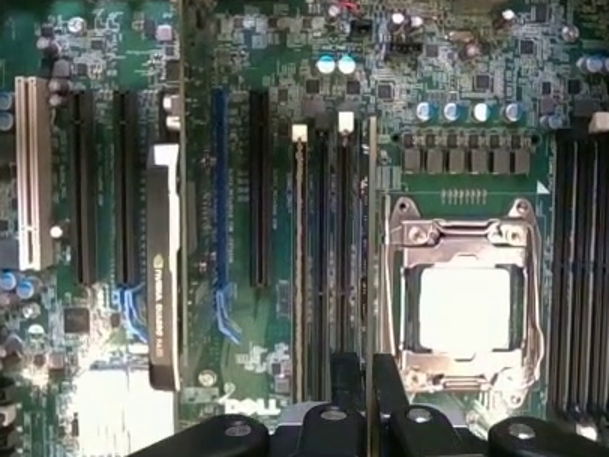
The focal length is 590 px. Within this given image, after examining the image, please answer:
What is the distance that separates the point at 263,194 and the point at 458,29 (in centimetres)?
11.9

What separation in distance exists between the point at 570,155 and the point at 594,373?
0.11 m

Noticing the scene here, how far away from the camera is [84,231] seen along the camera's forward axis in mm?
269

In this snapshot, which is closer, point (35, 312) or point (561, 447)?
point (561, 447)

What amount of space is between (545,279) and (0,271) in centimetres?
25.7

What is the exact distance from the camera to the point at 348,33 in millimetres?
267

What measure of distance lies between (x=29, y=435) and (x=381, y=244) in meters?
0.19

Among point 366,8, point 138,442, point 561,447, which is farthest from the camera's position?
point 138,442

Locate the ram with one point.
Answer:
(365,306)

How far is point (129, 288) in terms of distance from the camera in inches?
10.78

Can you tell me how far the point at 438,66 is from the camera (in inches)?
10.64

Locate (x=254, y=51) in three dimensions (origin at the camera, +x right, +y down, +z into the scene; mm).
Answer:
(-23, -82, 269)

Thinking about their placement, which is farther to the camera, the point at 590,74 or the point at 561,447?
the point at 590,74

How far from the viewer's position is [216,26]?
26.6 cm

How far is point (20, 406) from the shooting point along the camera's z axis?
28.9 centimetres

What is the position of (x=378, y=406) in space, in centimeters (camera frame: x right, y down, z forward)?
(1.5, 3.6, 12.3)

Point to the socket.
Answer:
[461, 306]

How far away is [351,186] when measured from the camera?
273 millimetres

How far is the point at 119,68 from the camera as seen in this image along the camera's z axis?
26.9 centimetres
